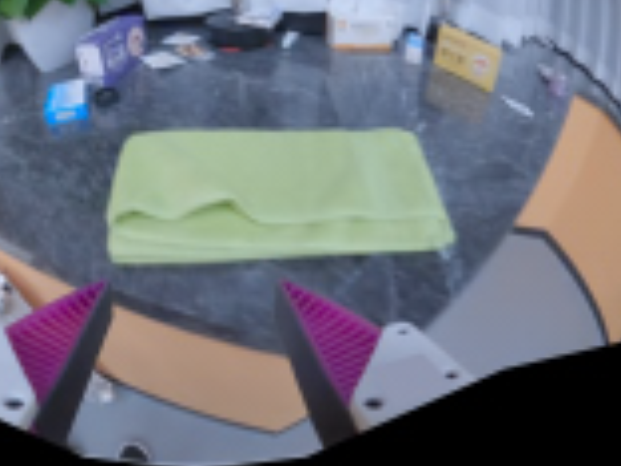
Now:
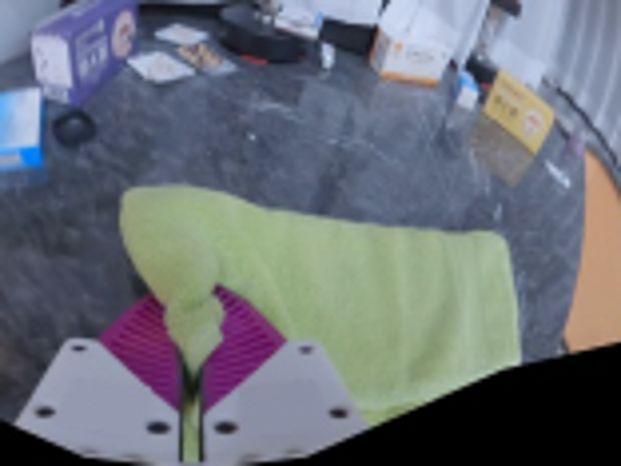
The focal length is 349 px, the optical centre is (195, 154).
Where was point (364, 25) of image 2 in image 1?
[315, 12]
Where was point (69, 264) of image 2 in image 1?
[102, 156]
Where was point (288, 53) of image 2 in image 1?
[255, 41]
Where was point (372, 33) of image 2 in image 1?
[323, 17]
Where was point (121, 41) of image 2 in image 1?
[135, 46]
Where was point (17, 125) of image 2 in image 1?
[71, 96]
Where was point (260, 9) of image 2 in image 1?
[232, 13]
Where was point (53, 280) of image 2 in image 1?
[92, 164]
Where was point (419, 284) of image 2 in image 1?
[308, 151]
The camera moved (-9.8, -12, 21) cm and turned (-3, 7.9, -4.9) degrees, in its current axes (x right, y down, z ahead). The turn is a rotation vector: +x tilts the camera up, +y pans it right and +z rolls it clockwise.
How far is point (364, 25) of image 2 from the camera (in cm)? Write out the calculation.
In image 1: (315, 12)
Lens distortion: too large to triangulate
Depth by eye ≈ 56.6 cm
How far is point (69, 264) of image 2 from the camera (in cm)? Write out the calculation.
In image 1: (102, 156)
Lens distortion: too large to triangulate
Depth by eye ≈ 24.8 cm
